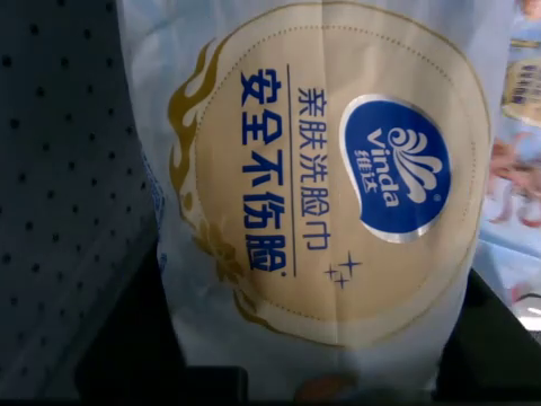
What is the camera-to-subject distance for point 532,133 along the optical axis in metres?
0.213

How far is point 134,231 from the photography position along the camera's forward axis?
1.073ft

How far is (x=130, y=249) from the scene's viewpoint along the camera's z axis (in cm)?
32.9

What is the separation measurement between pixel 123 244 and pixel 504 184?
0.284 metres

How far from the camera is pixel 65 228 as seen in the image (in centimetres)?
26.9

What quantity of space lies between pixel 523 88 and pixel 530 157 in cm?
4.7

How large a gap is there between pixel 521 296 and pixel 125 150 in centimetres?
28.0

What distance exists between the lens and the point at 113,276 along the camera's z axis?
0.321 meters

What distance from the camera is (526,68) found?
228 millimetres

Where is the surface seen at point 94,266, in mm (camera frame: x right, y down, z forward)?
(-144, 52, 300)

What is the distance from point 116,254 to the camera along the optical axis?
31.6cm

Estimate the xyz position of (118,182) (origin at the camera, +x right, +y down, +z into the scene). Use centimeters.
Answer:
(-12.2, -1.7, 29.8)

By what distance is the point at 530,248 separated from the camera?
19.2 cm

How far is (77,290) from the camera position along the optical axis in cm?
29.4

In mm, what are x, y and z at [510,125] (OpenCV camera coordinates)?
(138, -45, 217)
